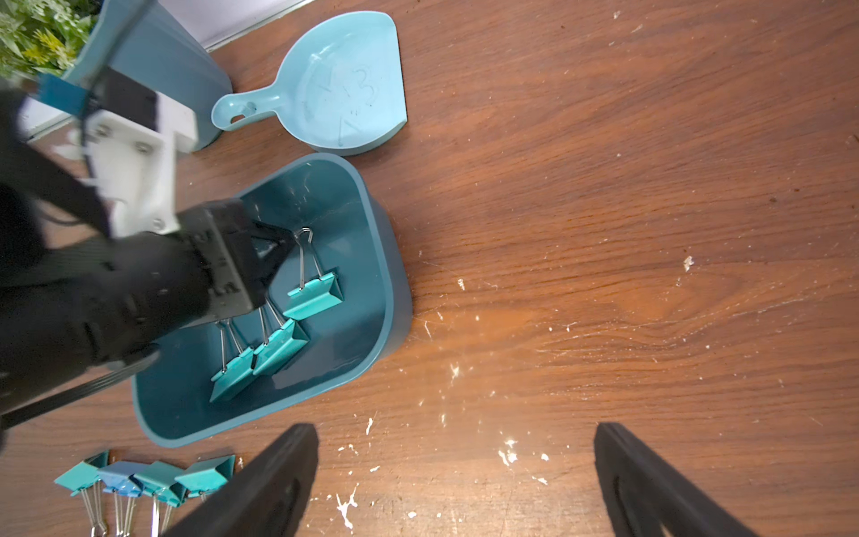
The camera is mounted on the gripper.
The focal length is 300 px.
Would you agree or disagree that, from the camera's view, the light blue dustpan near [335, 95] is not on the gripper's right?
agree

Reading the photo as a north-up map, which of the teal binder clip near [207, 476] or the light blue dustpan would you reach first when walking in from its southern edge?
the teal binder clip

